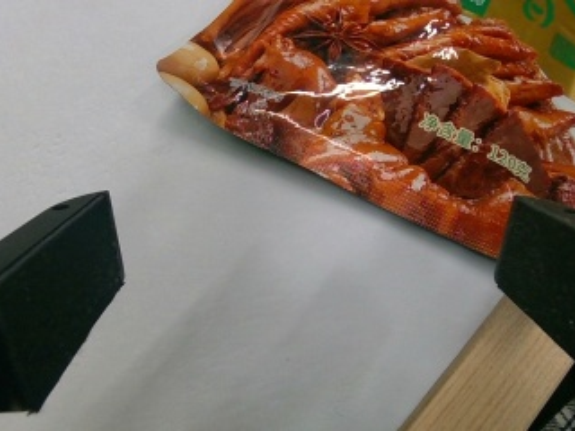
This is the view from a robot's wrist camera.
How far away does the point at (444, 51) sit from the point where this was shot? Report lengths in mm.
The camera is 150 mm from the point at (444, 51).
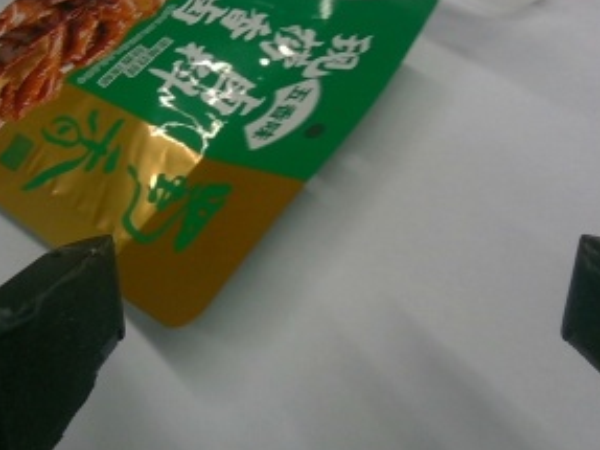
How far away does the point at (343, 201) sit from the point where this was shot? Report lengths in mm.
The camera is 168 mm from the point at (343, 201).
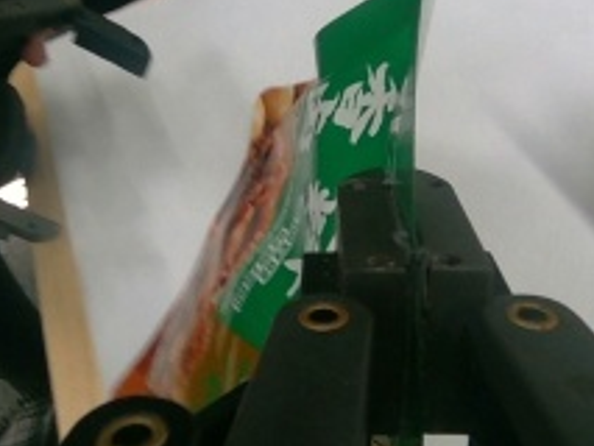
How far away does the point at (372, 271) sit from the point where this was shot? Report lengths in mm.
The camera is 82 mm from the point at (372, 271).
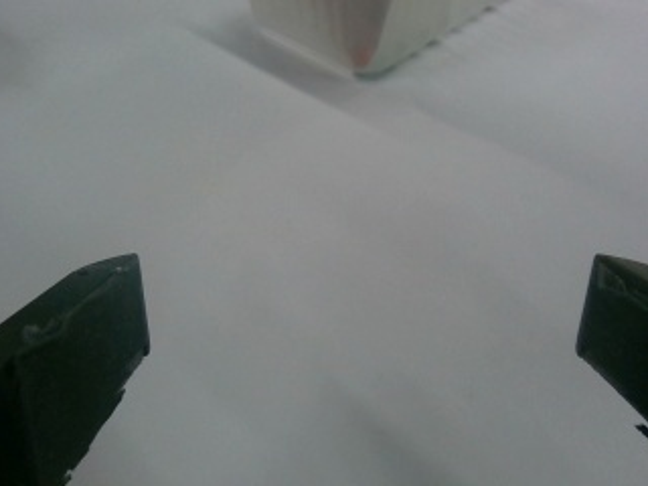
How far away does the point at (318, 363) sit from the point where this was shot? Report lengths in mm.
The camera is 177 mm from the point at (318, 363).
